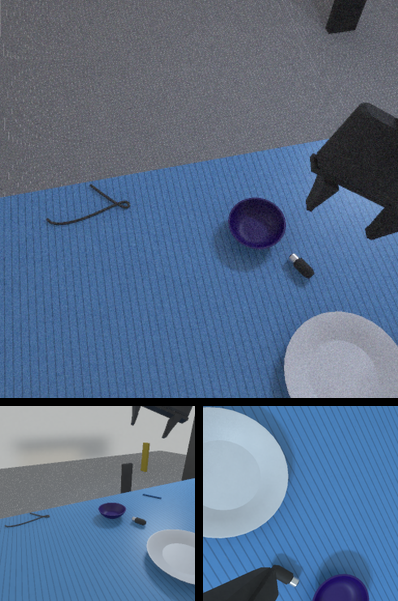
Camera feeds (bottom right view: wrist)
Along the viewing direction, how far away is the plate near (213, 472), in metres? 0.338 metres or so.
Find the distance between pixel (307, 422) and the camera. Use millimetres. 365 millimetres from the camera.
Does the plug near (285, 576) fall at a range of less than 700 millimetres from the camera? yes
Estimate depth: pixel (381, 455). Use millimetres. About 380 millimetres.
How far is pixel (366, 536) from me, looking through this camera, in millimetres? It's about 366 millimetres away.
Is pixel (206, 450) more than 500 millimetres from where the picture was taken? no
